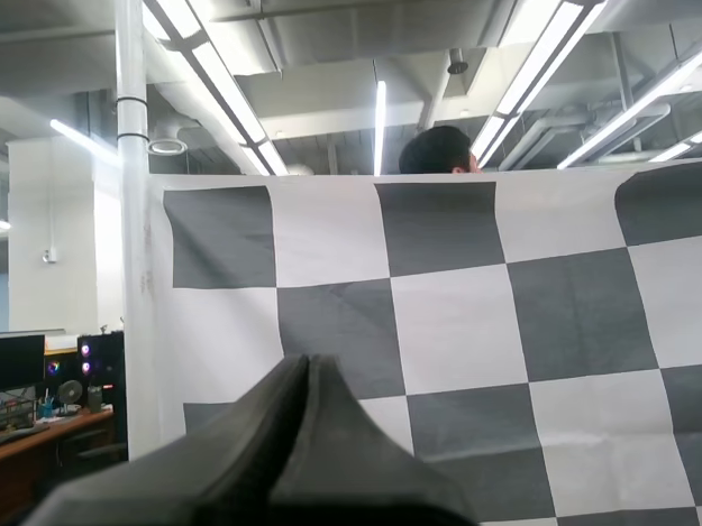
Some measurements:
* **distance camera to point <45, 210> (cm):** 448
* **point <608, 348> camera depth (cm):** 54
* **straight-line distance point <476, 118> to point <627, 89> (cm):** 126
